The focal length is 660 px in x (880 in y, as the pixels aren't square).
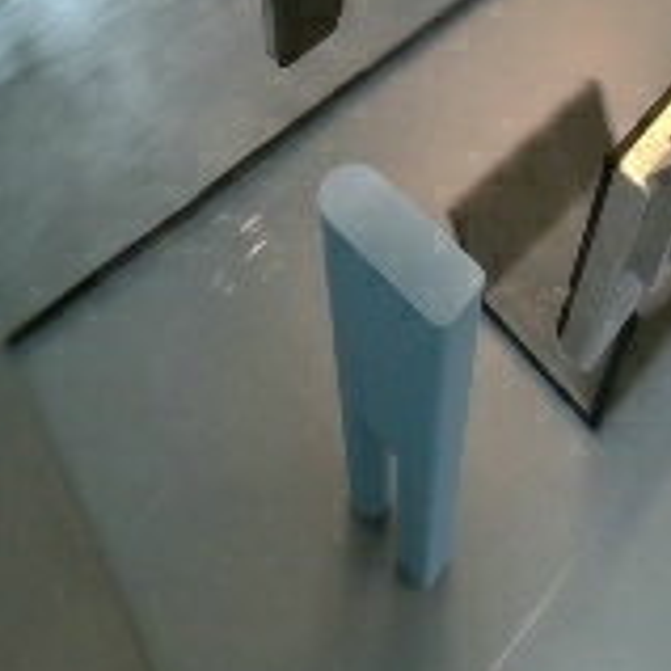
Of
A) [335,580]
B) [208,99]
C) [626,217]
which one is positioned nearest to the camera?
[626,217]

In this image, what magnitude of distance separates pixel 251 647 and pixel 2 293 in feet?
0.625

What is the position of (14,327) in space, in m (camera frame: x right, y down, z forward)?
(-0.166, -0.004, 0.357)

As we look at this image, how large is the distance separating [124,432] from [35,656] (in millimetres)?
97

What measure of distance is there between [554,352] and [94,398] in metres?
0.233

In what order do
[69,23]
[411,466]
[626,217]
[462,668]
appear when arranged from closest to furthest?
[626,217]
[411,466]
[462,668]
[69,23]

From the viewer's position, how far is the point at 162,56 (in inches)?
14.89

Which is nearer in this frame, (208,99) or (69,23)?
(69,23)

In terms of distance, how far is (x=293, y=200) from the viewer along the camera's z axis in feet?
1.294

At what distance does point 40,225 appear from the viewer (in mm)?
359

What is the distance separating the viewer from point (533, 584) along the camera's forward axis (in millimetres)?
287

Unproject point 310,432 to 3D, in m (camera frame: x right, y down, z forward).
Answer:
(-0.012, 0.035, 0.328)

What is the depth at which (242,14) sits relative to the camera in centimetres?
39.5

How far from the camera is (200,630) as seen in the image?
0.291m

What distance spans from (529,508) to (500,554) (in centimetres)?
2.2

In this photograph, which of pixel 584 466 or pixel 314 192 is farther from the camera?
pixel 314 192

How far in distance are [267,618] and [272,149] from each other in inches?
8.50

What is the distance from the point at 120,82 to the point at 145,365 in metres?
0.120

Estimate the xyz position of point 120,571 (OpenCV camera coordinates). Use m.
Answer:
(-0.095, 0.079, 0.305)

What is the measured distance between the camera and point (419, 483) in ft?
0.757

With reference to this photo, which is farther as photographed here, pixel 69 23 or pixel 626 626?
pixel 69 23

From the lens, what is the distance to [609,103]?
0.412m

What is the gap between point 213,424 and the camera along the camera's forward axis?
33.4 cm
